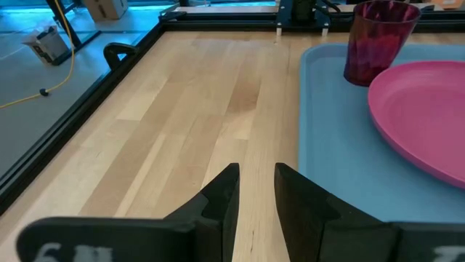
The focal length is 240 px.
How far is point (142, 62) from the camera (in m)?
0.53
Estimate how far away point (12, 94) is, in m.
2.20
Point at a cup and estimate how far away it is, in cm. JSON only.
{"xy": [378, 44], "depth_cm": 35.3}
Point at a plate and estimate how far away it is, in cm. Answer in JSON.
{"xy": [417, 90], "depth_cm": 38.0}
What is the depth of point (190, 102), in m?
0.42
